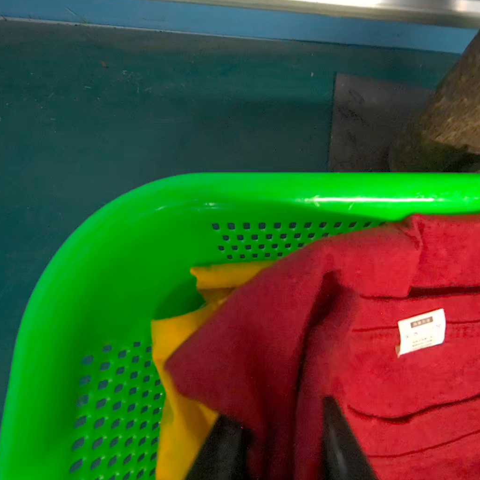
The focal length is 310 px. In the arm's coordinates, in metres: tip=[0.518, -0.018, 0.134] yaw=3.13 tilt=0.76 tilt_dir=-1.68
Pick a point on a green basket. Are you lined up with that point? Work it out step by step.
Green basket: at (81, 420)
Where the gripper would land, going straight down: (284, 389)
Gap right in the image: about -0.081 m
Gap up in the image: about -0.019 m
Image right, in the arm's axes = (cos(yaw), sin(yaw)) = (cos(3.13), sin(3.13)) = (-1.000, 0.012)
Image up, in the arm's axes = (-sin(yaw), cos(yaw)) = (-0.012, -1.000)
Move = gap right * image right + gap up * image up = -0.081 * (-1.000, 0.012) + (-0.019) * (-0.012, -1.000) = (0.081, 0.018) m
New position = tip + move = (0.518, -0.018) + (0.081, 0.018) = (0.599, 0.000) m
Distance to move = sqrt(0.081^2 + 0.018^2) = 0.083 m
Lined up (within 0.02 m)? 0.083 >= 0.02, so no
